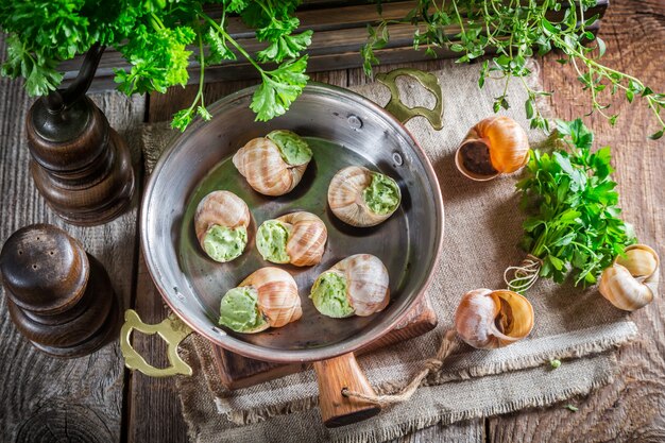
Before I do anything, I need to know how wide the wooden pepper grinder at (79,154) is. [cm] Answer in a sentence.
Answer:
From the image, the width of the wooden pepper grinder at (79,154) is estimated at 5.1 cm.
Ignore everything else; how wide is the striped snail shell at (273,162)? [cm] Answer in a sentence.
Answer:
The span of the striped snail shell at (273,162) from edge to edge is 3.4 cm.
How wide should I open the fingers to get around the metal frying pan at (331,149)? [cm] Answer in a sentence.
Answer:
For the metal frying pan at (331,149), the width is 18.9 cm.
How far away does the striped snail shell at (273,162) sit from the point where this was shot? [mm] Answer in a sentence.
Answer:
The striped snail shell at (273,162) appears at a camera distance of 572 mm.
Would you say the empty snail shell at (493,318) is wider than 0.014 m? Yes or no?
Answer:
Yes.
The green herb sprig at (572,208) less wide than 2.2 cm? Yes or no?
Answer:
No.
